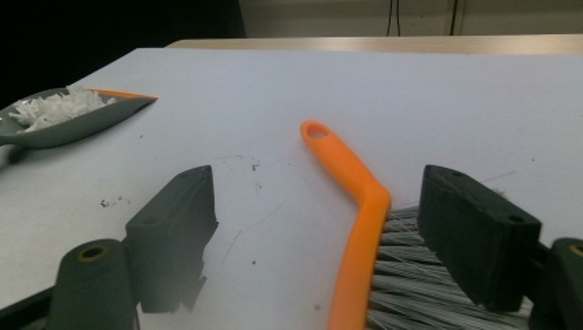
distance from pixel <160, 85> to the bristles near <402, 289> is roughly 16.1 in
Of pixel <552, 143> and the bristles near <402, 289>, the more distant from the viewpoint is pixel <552, 143>.
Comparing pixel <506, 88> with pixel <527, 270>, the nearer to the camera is pixel <527, 270>.
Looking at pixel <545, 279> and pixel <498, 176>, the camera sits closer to pixel <545, 279>.
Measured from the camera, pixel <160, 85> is 16.6 in away.
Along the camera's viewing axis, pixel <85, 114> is 13.2 in out.
